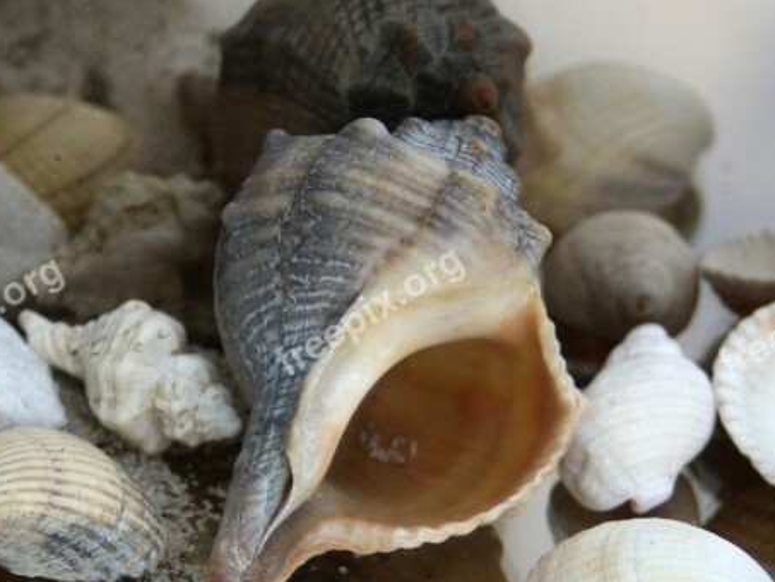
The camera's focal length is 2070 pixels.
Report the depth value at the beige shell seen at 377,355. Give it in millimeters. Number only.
280
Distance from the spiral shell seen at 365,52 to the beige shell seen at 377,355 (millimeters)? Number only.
58
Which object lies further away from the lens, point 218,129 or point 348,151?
point 218,129
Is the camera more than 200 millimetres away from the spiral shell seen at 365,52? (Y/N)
Y.
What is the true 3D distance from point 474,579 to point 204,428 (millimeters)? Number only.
45
